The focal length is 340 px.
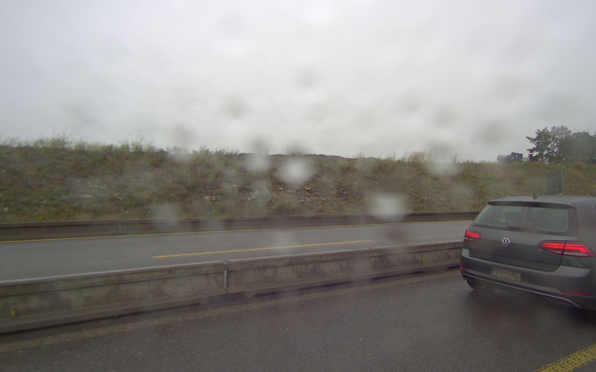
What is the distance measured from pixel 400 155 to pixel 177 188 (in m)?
23.9

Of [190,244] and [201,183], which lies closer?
[190,244]

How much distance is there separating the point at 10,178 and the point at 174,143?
8.79m

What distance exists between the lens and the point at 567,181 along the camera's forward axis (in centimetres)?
4257

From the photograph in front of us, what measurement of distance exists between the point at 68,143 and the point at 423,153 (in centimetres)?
2990

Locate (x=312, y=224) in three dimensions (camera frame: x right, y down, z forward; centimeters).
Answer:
(58, 147, 1361)

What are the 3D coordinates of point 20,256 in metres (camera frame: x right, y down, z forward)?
(-5.56, 1.35, 7.06)

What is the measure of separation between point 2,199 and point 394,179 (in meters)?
25.0

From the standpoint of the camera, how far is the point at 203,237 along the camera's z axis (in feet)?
32.8

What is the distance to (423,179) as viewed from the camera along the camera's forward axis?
30354 mm

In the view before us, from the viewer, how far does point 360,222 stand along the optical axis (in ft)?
48.3

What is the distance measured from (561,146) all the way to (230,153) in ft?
274

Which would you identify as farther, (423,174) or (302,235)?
(423,174)

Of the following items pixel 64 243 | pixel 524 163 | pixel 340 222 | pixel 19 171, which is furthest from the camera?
pixel 524 163

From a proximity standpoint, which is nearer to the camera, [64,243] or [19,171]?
[64,243]

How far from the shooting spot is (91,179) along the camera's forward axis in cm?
1808

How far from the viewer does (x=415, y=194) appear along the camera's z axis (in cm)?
2704

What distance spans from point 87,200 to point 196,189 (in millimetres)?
5341

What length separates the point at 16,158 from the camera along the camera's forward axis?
17498mm

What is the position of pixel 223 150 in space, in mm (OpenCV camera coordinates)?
(-5274, -2452, 24650)

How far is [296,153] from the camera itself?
27363 mm

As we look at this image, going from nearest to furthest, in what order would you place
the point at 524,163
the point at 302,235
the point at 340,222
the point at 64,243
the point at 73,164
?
the point at 64,243, the point at 302,235, the point at 340,222, the point at 73,164, the point at 524,163

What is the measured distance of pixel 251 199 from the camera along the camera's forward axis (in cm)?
2059
